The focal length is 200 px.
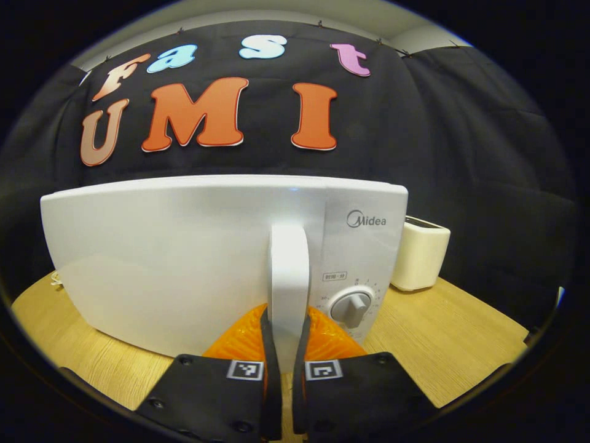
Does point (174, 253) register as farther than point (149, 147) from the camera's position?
No

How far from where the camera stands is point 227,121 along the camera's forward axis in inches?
21.31

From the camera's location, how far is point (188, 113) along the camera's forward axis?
50.1cm

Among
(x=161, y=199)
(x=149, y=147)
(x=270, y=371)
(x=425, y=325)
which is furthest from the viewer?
(x=149, y=147)

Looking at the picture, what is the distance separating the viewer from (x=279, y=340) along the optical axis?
0.106 meters

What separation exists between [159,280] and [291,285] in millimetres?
102

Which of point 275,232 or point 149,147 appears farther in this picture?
point 149,147

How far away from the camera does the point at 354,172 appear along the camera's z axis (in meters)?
0.641

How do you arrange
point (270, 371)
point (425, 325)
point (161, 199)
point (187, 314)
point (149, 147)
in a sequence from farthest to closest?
1. point (149, 147)
2. point (425, 325)
3. point (187, 314)
4. point (161, 199)
5. point (270, 371)

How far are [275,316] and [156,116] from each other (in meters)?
0.772

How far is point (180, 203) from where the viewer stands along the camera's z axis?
10.6 centimetres

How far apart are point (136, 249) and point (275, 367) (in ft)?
0.415

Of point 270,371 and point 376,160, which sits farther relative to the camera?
point 376,160

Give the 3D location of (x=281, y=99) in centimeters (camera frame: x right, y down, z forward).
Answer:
(-3.7, -46.9, 54.7)

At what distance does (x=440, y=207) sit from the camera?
21.24 inches

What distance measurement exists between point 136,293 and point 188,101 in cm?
69.6

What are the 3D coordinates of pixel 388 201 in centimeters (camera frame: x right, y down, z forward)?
(6.6, -1.6, 12.8)

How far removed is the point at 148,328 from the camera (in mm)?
128

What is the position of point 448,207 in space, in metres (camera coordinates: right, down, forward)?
(0.527, -0.057, 0.519)

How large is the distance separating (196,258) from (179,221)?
0.029m

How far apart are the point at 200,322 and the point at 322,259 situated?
117mm

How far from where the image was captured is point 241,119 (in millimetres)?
548

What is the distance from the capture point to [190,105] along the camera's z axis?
49.2 centimetres
